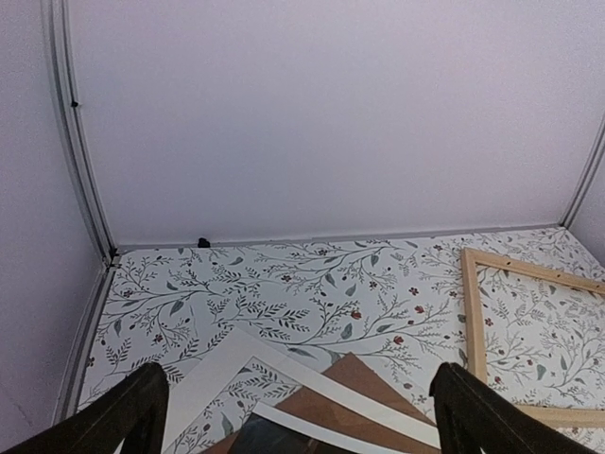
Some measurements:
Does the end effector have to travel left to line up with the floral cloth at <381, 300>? no
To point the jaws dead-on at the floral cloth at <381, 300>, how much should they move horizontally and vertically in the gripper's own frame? right by 128mm / down by 234mm
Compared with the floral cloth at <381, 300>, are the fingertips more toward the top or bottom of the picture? bottom
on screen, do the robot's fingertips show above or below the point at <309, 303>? below
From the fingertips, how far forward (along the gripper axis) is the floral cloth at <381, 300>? 327mm
